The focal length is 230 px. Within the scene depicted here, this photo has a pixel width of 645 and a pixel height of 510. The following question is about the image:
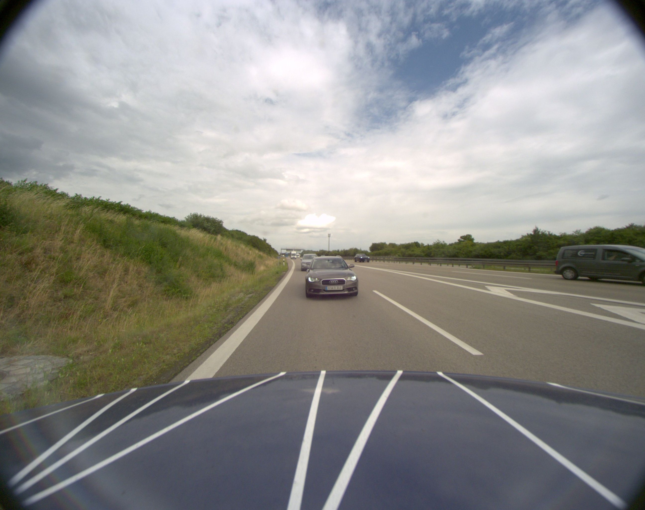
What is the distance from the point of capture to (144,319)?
6919mm

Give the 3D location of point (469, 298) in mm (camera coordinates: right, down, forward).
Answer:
(5129, 1437, 7985)

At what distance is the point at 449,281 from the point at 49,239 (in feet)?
57.0

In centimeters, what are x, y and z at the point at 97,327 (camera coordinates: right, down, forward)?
(-547, 168, 547)

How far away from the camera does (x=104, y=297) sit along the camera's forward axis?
715cm

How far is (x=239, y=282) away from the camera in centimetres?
1589

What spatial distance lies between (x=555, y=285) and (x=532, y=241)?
33.8 m

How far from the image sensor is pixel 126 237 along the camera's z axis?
11.6m

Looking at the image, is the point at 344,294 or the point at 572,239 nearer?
the point at 344,294

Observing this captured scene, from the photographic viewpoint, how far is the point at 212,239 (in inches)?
1026

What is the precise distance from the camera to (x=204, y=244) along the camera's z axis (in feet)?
67.3

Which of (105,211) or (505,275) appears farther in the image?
(105,211)

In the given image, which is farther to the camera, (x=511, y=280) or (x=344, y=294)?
(x=511, y=280)

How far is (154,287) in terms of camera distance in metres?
9.33

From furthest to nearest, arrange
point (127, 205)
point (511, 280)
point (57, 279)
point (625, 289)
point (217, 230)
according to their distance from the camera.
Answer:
point (217, 230), point (127, 205), point (511, 280), point (625, 289), point (57, 279)

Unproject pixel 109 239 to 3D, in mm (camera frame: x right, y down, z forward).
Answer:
(-9220, -758, 9763)

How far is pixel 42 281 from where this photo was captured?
6100 mm

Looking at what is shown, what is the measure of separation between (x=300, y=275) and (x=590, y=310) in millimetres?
15107

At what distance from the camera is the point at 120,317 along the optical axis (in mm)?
6665

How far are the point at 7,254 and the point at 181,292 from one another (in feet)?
14.9

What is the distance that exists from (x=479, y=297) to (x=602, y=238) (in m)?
36.4

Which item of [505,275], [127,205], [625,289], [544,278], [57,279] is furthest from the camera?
[127,205]

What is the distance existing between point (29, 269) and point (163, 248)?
778 cm
